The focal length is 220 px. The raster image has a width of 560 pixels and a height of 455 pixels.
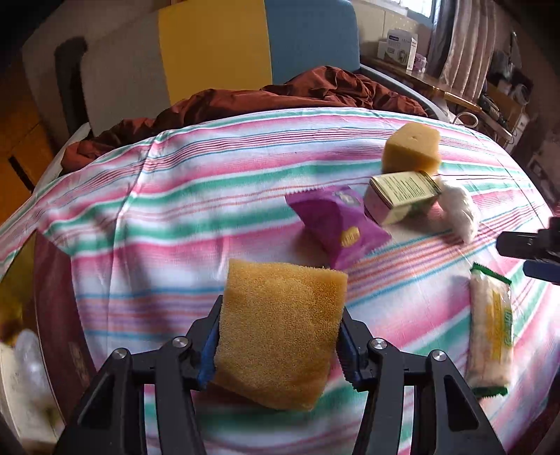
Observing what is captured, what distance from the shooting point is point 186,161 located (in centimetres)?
20.8

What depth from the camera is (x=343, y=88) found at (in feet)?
1.33

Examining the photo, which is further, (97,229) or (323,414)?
(97,229)

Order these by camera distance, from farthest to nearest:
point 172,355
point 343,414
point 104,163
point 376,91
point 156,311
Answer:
point 376,91 > point 104,163 > point 156,311 > point 343,414 > point 172,355

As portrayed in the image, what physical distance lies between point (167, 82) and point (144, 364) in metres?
0.84

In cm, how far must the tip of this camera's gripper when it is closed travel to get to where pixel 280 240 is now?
4.3

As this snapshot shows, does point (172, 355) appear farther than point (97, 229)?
No

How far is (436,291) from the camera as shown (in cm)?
12.9

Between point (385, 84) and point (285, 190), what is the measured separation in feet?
2.42

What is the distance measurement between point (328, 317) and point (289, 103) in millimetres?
323

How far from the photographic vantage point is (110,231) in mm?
157

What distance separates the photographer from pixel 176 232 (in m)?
0.16

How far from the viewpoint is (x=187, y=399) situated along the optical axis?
0.162ft

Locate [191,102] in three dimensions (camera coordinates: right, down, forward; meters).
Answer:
(-0.135, -0.221, 0.259)

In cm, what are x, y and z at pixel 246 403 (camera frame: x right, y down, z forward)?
(-1.8, 8.7, 9.4)

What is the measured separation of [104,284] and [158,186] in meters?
0.11

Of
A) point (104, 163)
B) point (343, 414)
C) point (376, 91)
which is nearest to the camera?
point (343, 414)

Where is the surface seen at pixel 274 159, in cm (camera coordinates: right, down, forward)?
(-0.4, -8.5, 20.5)

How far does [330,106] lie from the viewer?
30.2cm

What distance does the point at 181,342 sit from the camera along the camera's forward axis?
0.241 feet

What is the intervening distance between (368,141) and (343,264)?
187 mm

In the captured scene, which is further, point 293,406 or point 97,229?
point 97,229

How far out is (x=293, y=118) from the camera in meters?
0.26

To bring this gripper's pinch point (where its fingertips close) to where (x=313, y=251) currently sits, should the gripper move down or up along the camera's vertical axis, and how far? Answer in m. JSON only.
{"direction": "up", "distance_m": 0.030}

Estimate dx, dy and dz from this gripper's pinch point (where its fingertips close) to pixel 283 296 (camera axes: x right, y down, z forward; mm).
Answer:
(2, -12, -38)

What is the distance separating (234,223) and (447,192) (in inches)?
7.34

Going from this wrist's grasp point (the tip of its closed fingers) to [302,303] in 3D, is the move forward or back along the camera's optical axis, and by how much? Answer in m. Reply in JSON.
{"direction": "back", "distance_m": 0.039}
